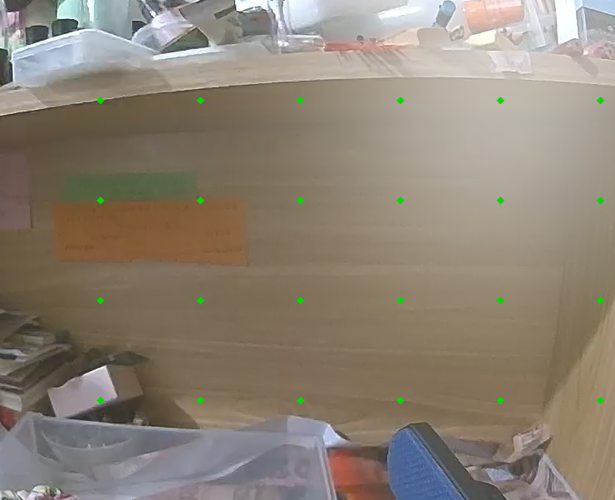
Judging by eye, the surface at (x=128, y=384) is 48.1 cm from the camera.
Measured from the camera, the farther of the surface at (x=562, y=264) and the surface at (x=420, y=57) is the surface at (x=562, y=264).
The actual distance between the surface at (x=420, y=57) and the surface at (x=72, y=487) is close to 43.6 cm.
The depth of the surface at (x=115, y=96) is 26.0 cm.
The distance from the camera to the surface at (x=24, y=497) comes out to 25.1 cm.
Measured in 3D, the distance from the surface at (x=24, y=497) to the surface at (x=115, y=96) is 24.8 cm.
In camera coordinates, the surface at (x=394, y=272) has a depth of 48.5 cm.
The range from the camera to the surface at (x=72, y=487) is 39.2 cm.
